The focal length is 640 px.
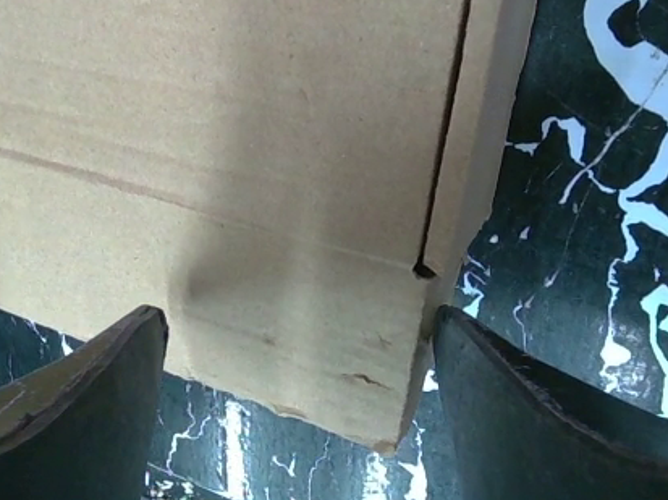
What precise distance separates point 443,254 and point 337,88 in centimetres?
3.9

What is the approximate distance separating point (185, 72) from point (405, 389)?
8.4 cm

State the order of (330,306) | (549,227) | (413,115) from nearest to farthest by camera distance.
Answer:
(413,115) → (330,306) → (549,227)

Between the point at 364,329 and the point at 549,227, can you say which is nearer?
the point at 364,329

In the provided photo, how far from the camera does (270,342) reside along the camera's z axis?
0.149 m

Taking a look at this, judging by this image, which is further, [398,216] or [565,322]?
[565,322]

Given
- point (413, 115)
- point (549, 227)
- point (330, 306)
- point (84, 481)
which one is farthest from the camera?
point (549, 227)

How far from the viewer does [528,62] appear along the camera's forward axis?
0.157 metres

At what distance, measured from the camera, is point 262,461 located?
241 mm

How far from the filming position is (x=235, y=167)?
5.41 inches

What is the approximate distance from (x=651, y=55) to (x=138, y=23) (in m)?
0.115

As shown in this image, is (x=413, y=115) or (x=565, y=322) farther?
(x=565, y=322)

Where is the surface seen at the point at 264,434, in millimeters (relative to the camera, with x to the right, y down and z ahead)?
(-26, 69, 236)

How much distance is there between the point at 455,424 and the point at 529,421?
0.045 metres

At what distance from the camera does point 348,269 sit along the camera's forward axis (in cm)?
13.4

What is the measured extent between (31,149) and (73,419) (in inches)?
3.80

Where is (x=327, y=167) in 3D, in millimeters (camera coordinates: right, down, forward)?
(-1, -17, 129)

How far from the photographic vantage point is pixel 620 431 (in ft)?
0.257

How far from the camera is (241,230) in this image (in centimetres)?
14.2

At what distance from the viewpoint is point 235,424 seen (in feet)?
0.790

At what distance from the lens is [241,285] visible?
14.7 cm

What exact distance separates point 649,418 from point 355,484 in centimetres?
15.5

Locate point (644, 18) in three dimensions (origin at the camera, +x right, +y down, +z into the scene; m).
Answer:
(0.070, -0.052, 0.143)
